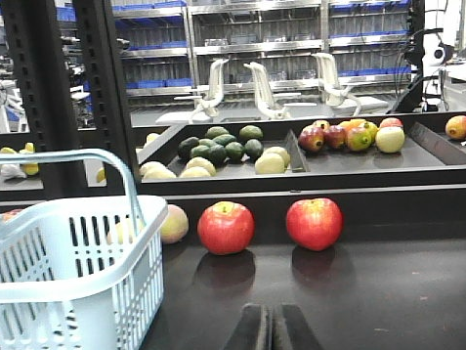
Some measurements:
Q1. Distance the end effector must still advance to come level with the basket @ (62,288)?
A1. Approximately 29.1 cm.

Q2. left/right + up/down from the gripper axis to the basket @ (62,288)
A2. Move the gripper 18.5 cm left and 14.6 cm down.

